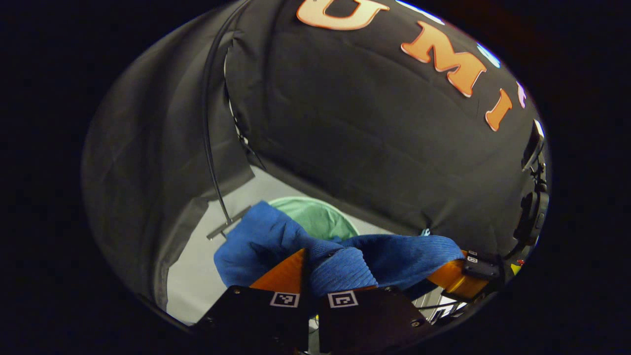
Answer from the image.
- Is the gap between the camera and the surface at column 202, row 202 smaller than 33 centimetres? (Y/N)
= N.
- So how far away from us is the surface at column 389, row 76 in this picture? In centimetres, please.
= 35.0
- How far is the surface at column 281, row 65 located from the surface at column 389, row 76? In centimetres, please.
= 36.3
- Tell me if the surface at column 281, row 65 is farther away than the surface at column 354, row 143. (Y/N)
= N.
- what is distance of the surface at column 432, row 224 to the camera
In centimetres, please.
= 78.5
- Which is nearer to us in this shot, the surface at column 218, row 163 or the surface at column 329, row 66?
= surface at column 329, row 66
